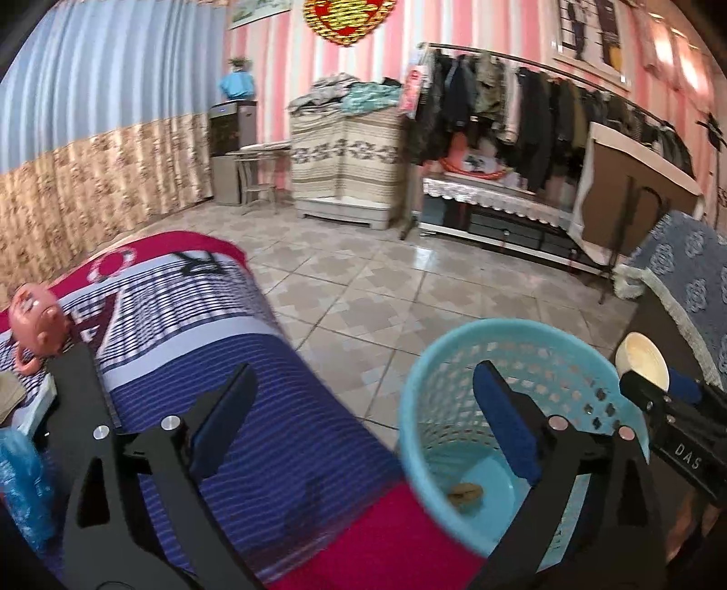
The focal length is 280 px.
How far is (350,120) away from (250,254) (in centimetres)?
102.2

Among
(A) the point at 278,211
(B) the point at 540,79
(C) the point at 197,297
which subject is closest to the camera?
(C) the point at 197,297

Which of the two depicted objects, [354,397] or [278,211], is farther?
[278,211]

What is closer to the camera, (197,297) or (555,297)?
(197,297)

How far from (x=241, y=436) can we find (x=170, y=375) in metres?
0.080

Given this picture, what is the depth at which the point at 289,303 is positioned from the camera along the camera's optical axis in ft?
3.661

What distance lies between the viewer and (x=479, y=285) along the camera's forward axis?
1.321 m

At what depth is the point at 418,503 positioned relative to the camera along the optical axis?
12.5 cm

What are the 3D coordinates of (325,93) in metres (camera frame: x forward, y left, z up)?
(1.467, 0.243, 1.246)

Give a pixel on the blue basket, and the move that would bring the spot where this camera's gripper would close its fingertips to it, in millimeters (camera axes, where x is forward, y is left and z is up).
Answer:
(411, 395), offset (57, -35, -41)

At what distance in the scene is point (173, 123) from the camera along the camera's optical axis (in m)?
1.748

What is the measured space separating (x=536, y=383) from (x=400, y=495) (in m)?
0.240

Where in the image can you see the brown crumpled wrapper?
[465, 493]

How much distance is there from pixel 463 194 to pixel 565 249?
0.801m

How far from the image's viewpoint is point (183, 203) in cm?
221.3

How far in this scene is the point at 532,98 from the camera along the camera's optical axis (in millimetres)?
1087

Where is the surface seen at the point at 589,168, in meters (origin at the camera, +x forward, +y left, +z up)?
(1.024, -1.202, 0.643)

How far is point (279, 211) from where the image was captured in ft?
7.089

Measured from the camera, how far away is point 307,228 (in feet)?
6.028
